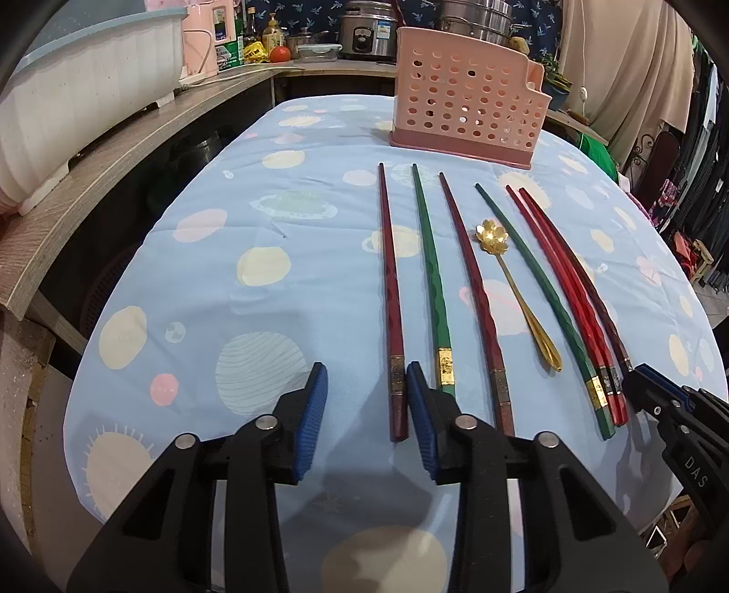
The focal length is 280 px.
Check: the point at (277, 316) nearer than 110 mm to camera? nope
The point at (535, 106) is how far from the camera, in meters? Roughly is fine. I'd estimate 0.22 m.
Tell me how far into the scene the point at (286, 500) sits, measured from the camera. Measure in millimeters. It's about 91 mm away.
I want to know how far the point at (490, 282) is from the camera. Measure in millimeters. The point at (490, 282) sits about 169 mm away.
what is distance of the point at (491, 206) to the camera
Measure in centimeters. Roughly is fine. Approximately 22 cm.
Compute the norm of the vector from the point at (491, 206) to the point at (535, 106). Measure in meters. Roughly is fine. Estimated: 0.16 m.
